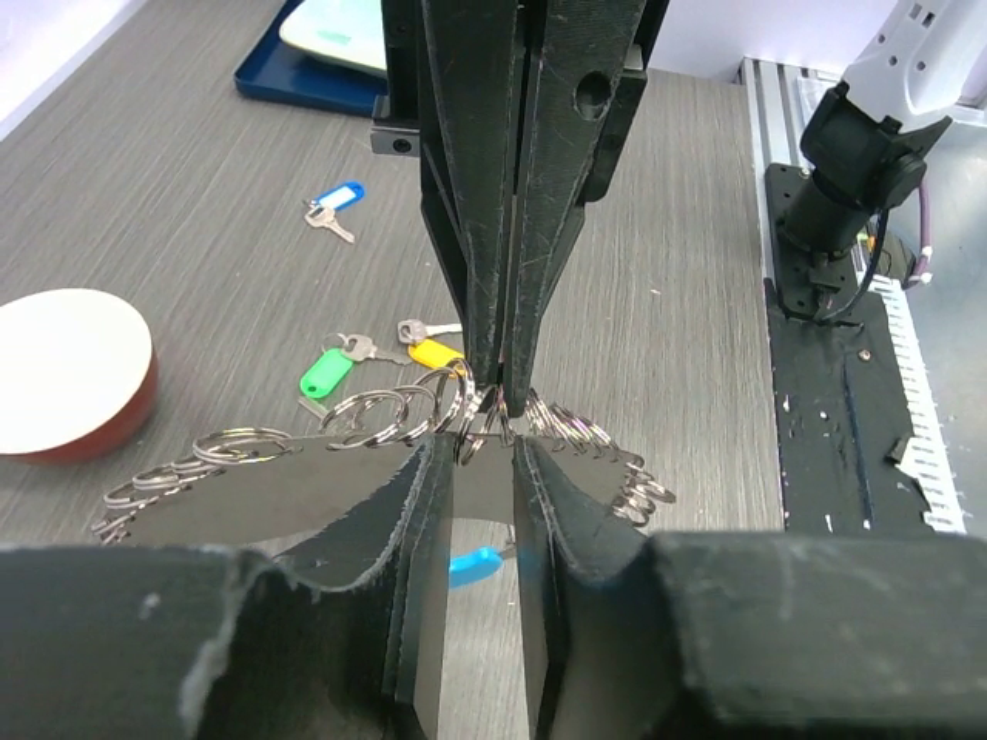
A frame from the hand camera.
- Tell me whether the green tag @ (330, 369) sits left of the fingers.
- Yes.
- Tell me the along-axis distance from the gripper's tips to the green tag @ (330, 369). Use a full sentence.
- The fingertips would draw level with the green tag @ (330, 369) after a forward move of 0.202 meters.
